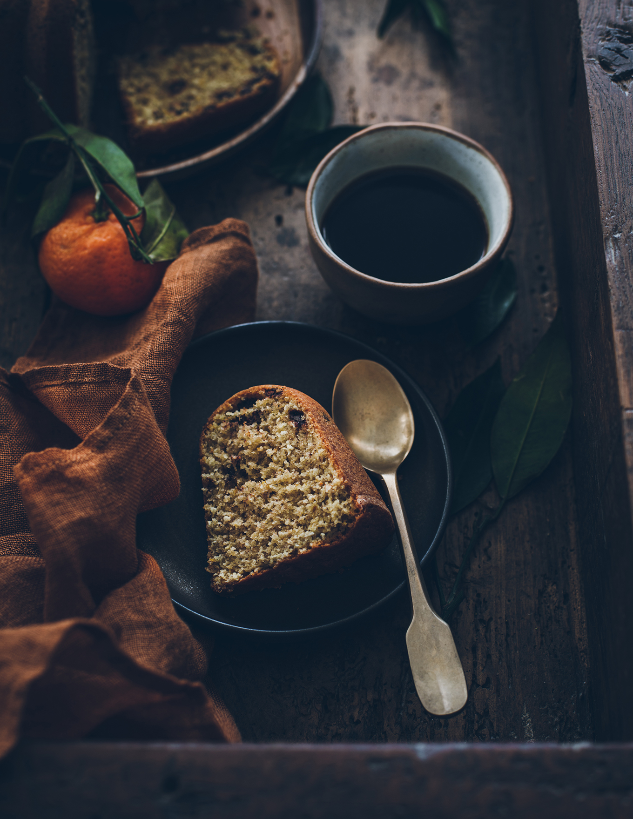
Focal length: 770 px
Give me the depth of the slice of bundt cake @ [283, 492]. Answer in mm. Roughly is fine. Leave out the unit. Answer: 352
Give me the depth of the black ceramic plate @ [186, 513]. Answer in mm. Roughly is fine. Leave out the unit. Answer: 370
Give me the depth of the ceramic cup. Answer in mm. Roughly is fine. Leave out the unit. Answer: 400
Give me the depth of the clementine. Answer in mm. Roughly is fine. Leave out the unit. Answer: 383
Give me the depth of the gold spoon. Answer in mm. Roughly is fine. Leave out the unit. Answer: 371
